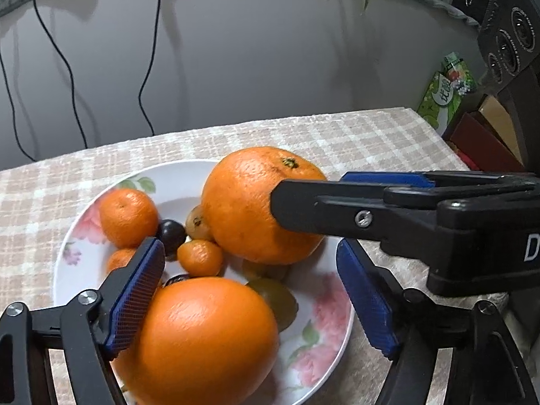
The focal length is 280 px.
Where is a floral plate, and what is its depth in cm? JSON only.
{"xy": [312, 348], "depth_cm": 12.4}
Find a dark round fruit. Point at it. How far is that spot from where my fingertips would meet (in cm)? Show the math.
Where the fingertips would meet: pixel (250, 239), depth ≈ 13.1 cm
Dark round fruit: pixel (171, 232), depth ≈ 16.6 cm
Ahead = object depth - fingertip depth = 16.6 - 13.1 = 3.5 cm
Right of the fingertips ≈ -4.9 cm
Down from the fingertips ≈ 0.7 cm
Total distance = √(ahead² + right² + down²) = √(3.5² + (-4.9)² + 0.7²) = 6.1 cm
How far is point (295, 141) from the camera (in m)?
0.289
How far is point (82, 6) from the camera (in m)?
0.274
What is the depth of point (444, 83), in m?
0.608
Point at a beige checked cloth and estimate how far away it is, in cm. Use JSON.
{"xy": [16, 224], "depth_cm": 16.8}
